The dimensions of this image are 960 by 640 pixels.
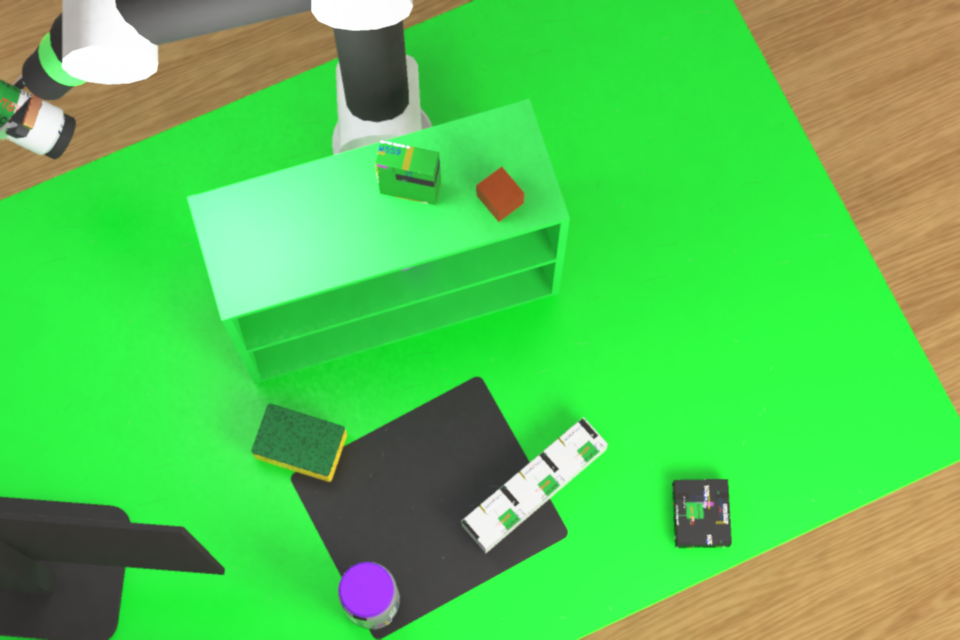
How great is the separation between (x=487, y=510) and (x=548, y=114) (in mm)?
544

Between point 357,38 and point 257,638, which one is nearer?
point 357,38

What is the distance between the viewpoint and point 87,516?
2.273 m

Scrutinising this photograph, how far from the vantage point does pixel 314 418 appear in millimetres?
2275

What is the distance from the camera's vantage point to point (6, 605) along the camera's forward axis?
224.3 centimetres

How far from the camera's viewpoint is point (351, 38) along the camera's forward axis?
198.4 cm

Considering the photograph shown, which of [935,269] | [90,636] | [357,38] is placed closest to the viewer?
[357,38]

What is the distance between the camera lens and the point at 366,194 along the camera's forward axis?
2074 millimetres

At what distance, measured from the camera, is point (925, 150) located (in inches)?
132.10

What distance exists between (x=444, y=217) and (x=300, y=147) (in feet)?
1.359

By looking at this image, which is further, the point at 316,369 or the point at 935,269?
the point at 935,269

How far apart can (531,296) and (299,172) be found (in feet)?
1.327

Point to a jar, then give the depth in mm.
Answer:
(46, 126), 2201 mm

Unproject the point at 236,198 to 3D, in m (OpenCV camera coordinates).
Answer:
(-0.276, -0.138, 2.073)

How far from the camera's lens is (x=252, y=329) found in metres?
2.184

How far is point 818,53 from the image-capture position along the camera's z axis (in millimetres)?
3407

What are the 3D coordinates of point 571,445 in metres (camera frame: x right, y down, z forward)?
(0.113, 0.155, 2.266)

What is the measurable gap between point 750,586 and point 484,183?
134.0 centimetres
